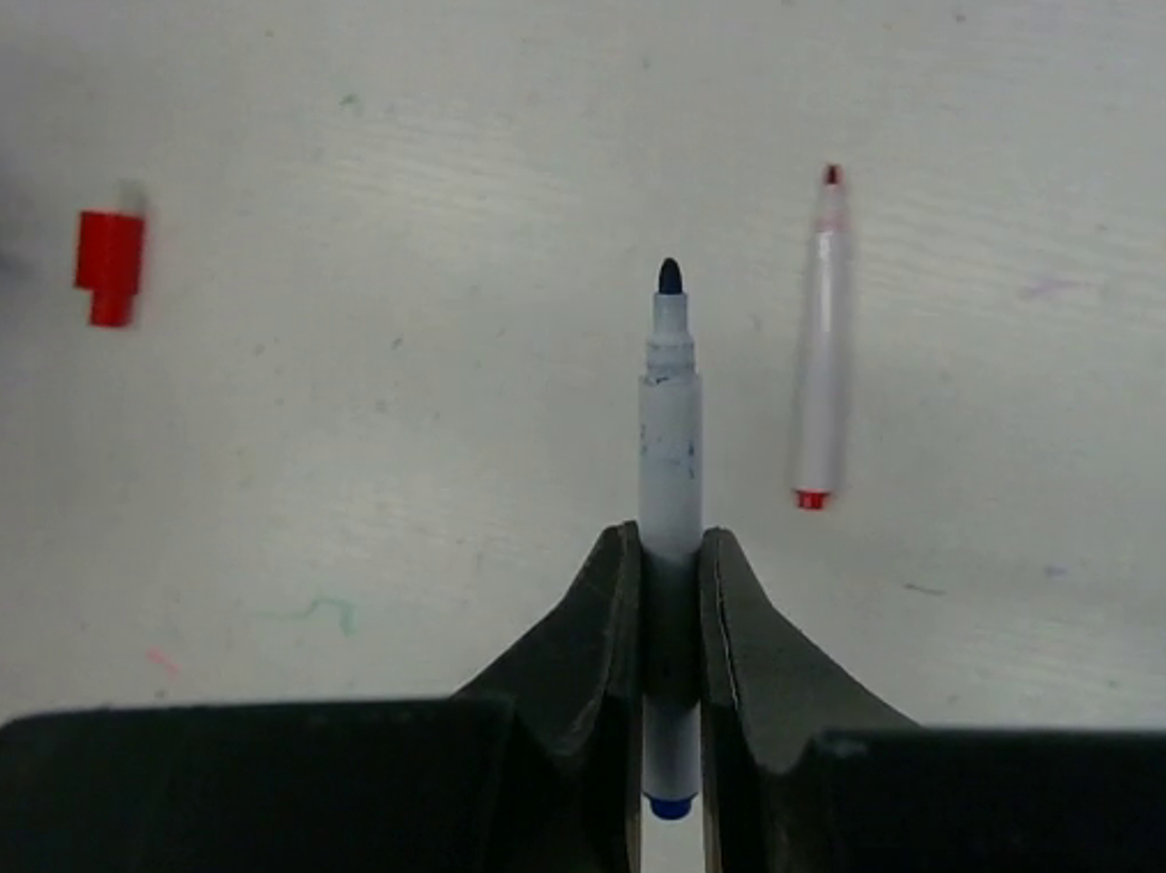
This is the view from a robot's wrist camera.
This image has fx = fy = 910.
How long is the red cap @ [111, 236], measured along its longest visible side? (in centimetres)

3.3cm

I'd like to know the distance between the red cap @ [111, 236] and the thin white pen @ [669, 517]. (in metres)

0.216m

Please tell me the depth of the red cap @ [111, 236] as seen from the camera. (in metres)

0.260m

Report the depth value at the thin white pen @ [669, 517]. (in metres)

0.133m

